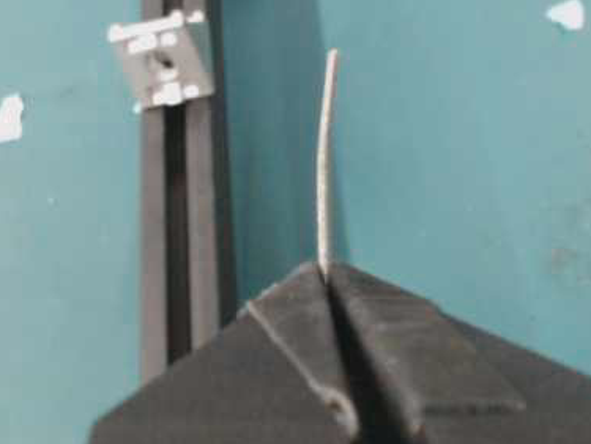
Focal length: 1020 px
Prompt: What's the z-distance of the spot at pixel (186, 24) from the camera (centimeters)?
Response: 25.2 cm

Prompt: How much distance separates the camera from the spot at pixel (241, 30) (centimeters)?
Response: 33.4 cm

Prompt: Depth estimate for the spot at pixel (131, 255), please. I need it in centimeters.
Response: 29.3 cm

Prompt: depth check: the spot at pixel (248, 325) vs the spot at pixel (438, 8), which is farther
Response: the spot at pixel (438, 8)

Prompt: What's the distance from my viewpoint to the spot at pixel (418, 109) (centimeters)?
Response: 30.0 cm

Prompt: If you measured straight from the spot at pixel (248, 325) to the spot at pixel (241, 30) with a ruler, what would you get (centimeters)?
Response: 23.1 cm

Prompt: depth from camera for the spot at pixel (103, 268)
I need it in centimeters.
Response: 29.3 cm

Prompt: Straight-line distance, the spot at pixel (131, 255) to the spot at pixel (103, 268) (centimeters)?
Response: 0.9 cm

